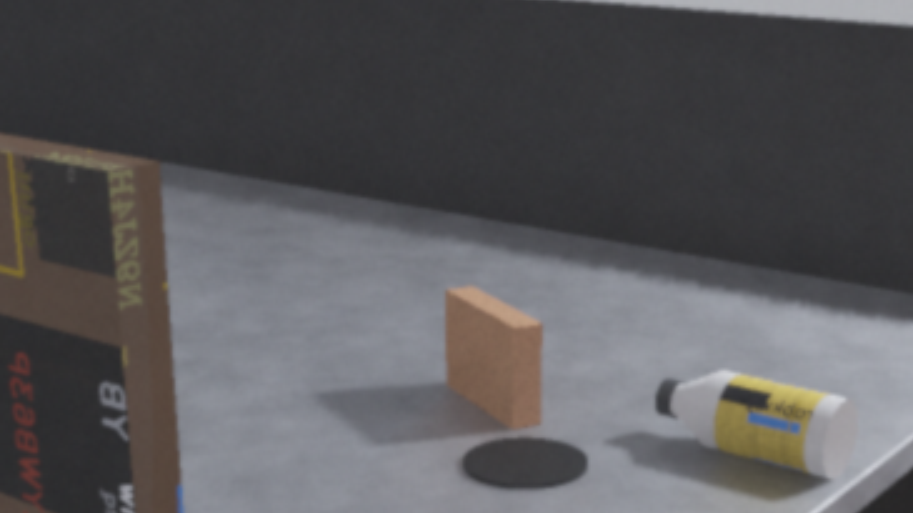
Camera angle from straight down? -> About 76 degrees.
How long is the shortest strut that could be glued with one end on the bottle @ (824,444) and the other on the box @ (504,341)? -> About 0.092m.
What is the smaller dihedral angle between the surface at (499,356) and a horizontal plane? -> About 90 degrees.
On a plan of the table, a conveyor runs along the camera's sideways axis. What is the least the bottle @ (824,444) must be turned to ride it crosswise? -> About 51 degrees.
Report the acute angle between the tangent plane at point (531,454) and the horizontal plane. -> About 0 degrees.
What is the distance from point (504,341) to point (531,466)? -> About 0.120m.
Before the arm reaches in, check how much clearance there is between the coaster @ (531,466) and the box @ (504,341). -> About 0.026m.
